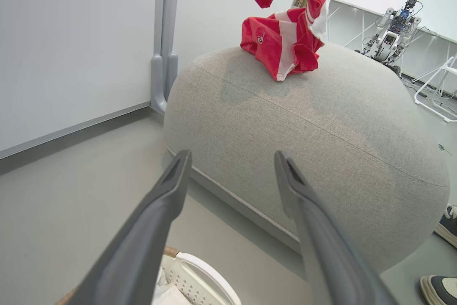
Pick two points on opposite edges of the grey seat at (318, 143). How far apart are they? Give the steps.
Real size ≈ 50.8 cm
Endpoints: (195, 58), (436, 225)
Apparent size = √((436 - 195)² + (225 - 58)²) = 293 px
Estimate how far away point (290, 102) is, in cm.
35.5
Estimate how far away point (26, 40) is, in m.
0.367
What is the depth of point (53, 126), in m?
0.492
